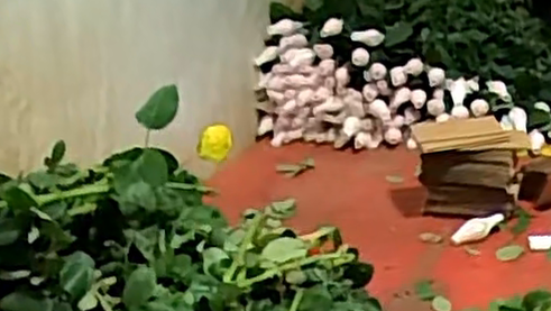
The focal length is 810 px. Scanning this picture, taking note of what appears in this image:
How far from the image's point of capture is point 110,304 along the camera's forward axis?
779mm

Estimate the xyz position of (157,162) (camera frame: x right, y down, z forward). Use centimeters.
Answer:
(-12.2, 0.7, 86.0)

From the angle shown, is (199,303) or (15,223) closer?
(15,223)

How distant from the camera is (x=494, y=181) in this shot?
49.32 inches

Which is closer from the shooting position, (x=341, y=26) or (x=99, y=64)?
(x=99, y=64)

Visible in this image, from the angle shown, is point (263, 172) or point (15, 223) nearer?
point (15, 223)

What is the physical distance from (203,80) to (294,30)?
0.825 feet

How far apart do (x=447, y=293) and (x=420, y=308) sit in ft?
0.208

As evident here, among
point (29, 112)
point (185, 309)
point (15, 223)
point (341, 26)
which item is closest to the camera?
point (15, 223)

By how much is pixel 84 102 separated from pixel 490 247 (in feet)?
2.083

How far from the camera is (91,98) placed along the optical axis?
1204 millimetres

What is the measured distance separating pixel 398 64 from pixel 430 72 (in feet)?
0.253

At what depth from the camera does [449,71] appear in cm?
173.6

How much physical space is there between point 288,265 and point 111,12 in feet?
1.521

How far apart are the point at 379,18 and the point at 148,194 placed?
113.8 cm

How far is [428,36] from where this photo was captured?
5.869 ft

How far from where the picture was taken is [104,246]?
2.710 ft

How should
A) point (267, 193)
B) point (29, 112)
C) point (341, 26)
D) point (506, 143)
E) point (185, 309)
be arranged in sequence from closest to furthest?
1. point (185, 309)
2. point (29, 112)
3. point (506, 143)
4. point (267, 193)
5. point (341, 26)

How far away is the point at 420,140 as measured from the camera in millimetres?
1281

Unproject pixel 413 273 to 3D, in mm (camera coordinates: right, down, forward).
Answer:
(204, 174, 1181)

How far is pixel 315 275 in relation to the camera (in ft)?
2.943

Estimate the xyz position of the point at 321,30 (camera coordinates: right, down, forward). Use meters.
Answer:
(0.100, -0.270, 1.752)

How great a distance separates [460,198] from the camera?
1276 mm
